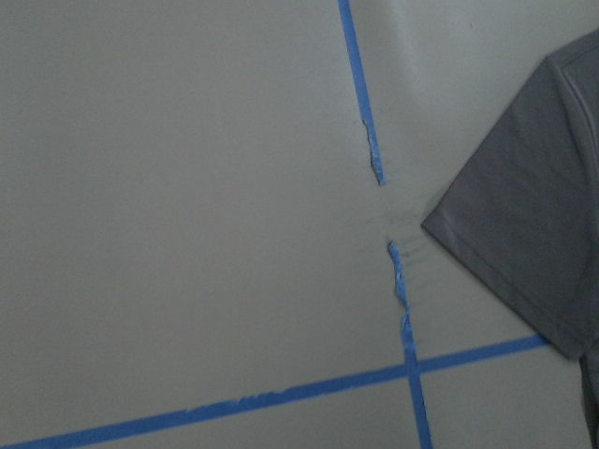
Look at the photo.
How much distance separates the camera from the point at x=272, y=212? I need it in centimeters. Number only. 32.2
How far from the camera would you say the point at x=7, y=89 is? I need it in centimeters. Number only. 30.9
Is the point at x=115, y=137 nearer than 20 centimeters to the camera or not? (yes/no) no
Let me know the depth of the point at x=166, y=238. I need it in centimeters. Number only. 30.6
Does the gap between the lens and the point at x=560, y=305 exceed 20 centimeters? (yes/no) yes
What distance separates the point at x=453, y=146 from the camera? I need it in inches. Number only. 13.9
